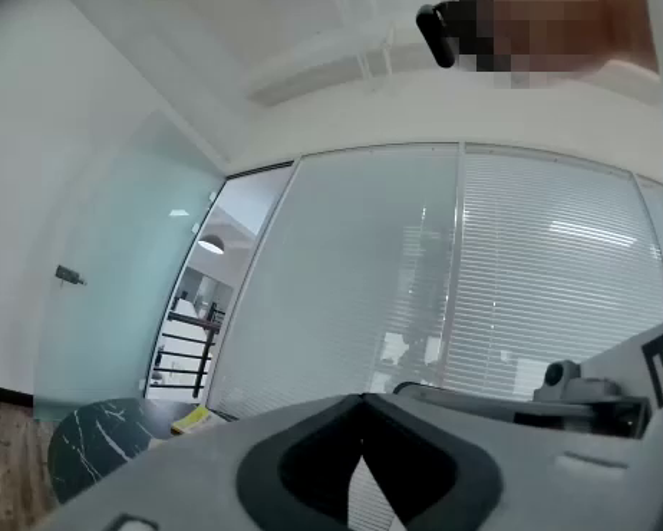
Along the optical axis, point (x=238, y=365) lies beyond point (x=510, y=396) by 54.4 cm.
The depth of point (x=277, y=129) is 194.9 cm.
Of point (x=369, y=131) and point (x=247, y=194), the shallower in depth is point (x=369, y=131).
